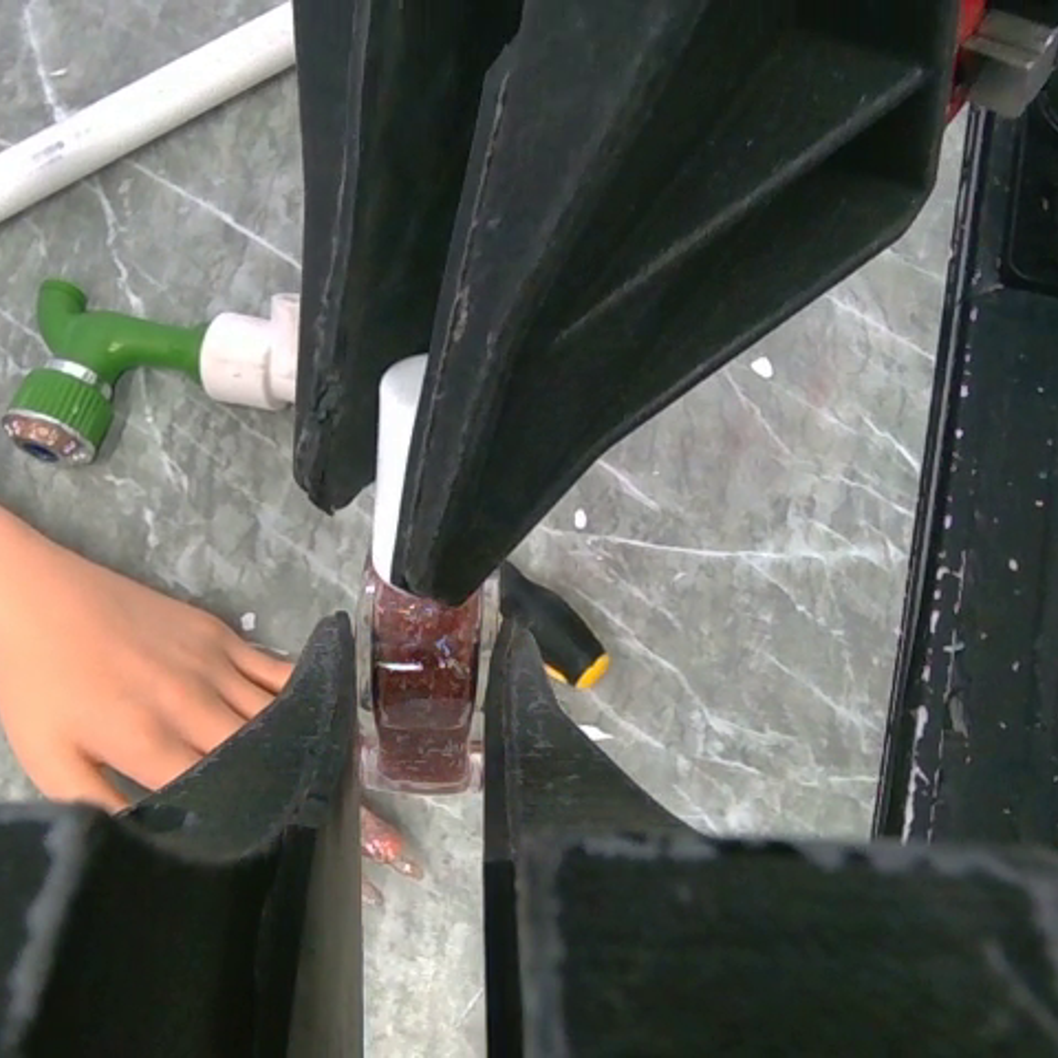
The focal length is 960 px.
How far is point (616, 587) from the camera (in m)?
0.39
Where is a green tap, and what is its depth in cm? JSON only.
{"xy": [104, 342], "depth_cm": 40.8}
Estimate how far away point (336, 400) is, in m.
0.12
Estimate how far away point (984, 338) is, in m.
0.41
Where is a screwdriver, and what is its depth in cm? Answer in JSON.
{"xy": [571, 651], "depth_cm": 35.7}
